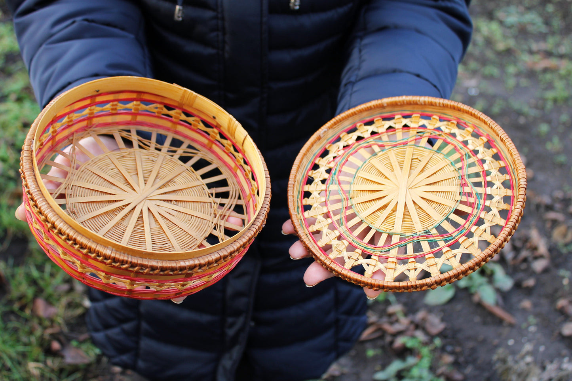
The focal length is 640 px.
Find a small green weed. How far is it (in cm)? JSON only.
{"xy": [475, 285], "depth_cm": 96.5}
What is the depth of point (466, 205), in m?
0.63
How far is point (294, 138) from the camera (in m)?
0.68
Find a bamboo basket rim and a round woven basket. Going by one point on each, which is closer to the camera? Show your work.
Bamboo basket rim: pixel (108, 244), depth ≈ 49.7 cm
Round woven basket: pixel (142, 186), depth ≈ 63.2 cm
Depths: 49.7 < 63.2
Closer to the camera: bamboo basket rim
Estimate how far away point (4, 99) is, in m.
1.15
